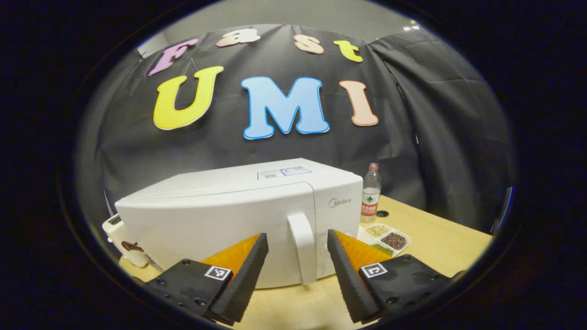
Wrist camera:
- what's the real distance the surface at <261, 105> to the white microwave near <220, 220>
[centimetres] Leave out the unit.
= 51.8
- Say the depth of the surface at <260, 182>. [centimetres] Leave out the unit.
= 20.8
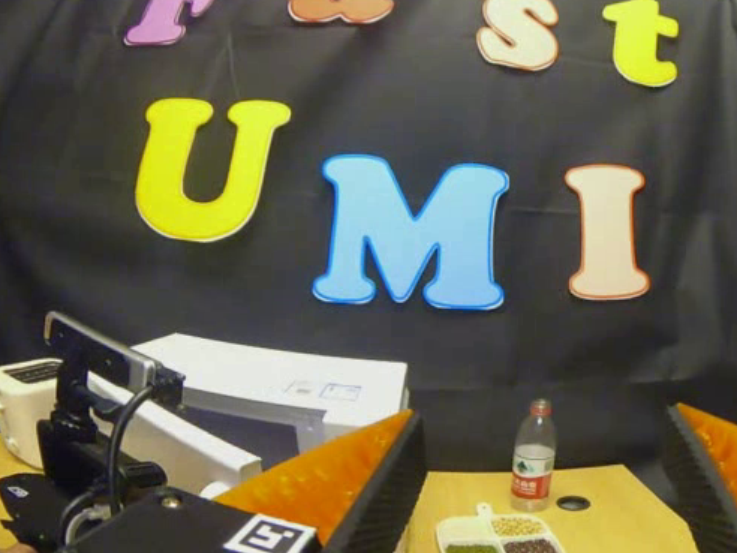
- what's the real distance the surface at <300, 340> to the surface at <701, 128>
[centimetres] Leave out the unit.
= 93.9
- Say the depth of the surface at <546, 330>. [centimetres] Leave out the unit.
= 80.8
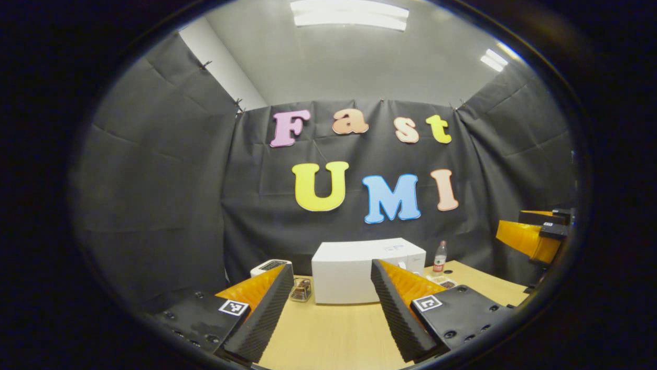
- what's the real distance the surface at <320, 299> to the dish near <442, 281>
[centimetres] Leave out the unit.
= 61.8
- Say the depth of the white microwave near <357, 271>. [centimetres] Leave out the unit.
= 53.9
